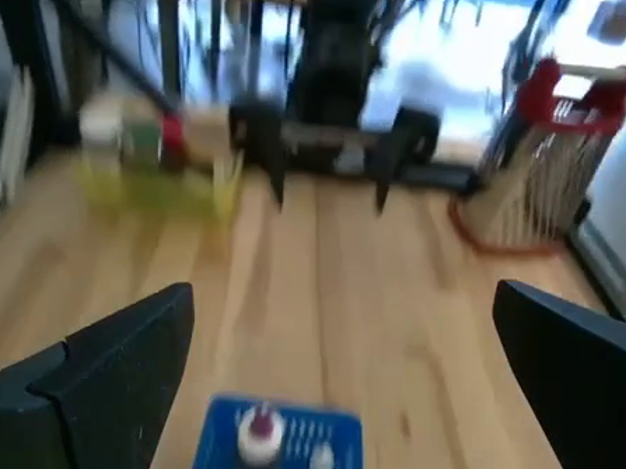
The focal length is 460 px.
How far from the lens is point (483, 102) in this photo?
2942 mm

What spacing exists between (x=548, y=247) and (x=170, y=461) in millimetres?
524

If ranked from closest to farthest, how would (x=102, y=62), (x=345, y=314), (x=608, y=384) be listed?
(x=608, y=384)
(x=345, y=314)
(x=102, y=62)

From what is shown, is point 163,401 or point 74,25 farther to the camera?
point 74,25

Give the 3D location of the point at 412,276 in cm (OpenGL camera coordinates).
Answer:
(11.8, -5.0, -54.5)

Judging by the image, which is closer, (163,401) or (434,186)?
(163,401)

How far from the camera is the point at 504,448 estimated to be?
15.67 inches

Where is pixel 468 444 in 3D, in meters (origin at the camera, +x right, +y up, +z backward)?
(0.135, -0.182, -0.397)

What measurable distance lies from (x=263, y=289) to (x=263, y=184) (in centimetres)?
19.6

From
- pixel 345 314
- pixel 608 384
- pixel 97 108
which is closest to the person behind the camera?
pixel 608 384

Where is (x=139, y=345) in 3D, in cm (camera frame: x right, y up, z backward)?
(-3.0, -1.9, -8.0)

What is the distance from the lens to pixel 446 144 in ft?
2.49

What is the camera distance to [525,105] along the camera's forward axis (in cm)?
51.5

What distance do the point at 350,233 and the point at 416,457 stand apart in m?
0.28

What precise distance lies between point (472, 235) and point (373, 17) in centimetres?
32.4

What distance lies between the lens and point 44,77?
0.57m

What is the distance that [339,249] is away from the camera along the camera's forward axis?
564mm

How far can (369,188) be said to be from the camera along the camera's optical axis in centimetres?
67.2

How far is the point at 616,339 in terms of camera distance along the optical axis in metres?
0.07

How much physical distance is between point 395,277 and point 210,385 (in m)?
0.24

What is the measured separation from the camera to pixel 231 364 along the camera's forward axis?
0.42 metres

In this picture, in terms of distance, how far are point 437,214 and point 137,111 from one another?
1.365ft
